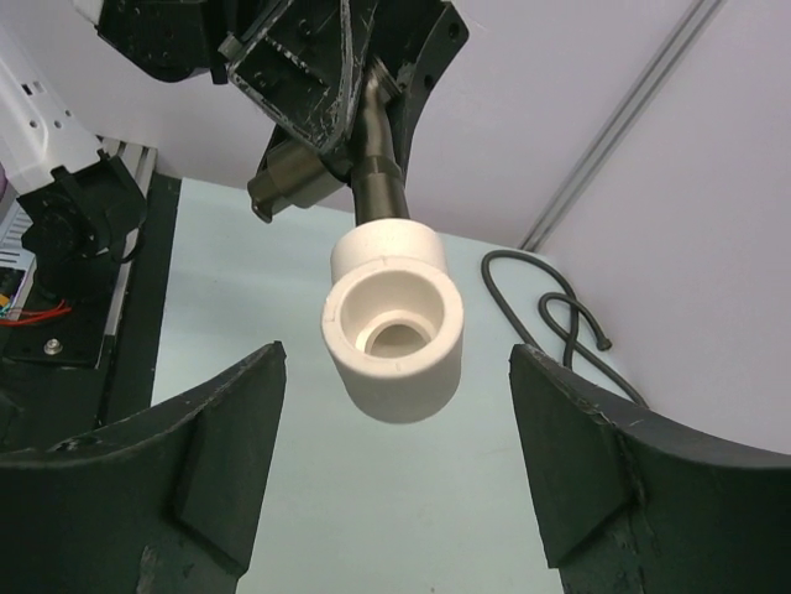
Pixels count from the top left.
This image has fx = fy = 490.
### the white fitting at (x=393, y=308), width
3.4 centimeters wide.

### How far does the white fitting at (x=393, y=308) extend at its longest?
I make the white fitting at (x=393, y=308) about 5.7 centimeters.

